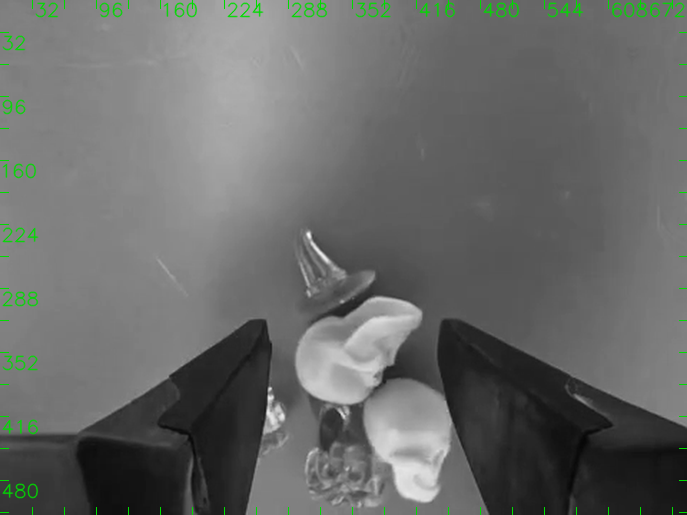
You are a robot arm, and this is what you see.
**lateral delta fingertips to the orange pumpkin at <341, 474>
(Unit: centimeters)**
left 0.3 centimeters

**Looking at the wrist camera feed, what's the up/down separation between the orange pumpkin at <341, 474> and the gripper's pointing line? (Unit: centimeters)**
down 2.9 centimeters

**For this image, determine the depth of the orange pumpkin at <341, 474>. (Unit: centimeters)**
10.8 centimeters

